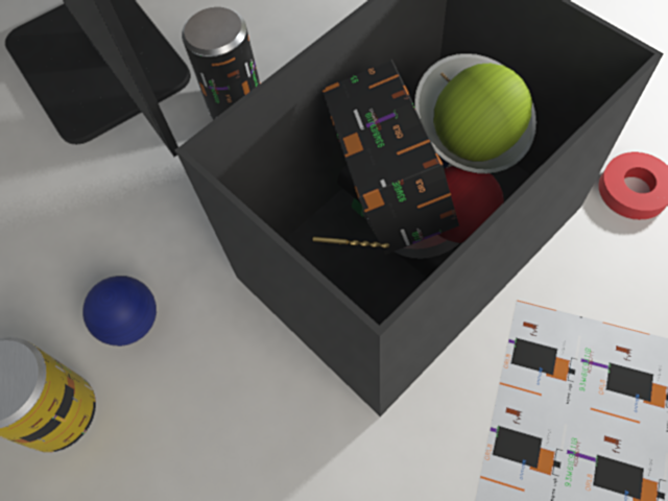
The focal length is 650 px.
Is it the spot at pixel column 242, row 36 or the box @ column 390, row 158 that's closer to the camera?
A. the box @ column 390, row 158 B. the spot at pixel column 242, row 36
A.
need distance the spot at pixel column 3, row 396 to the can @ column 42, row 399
2.8 cm
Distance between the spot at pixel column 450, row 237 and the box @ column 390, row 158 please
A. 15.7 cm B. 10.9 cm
B.
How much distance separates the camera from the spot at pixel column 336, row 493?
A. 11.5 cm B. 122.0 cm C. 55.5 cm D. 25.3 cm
C.
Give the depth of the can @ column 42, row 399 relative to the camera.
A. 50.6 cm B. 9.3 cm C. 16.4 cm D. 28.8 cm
A.
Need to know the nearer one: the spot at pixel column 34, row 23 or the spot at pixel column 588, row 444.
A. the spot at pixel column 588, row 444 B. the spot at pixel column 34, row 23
A.
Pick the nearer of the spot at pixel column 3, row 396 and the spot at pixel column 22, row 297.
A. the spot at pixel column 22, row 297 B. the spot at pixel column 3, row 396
B.
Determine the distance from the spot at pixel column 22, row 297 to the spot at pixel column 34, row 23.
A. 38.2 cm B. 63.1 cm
A.
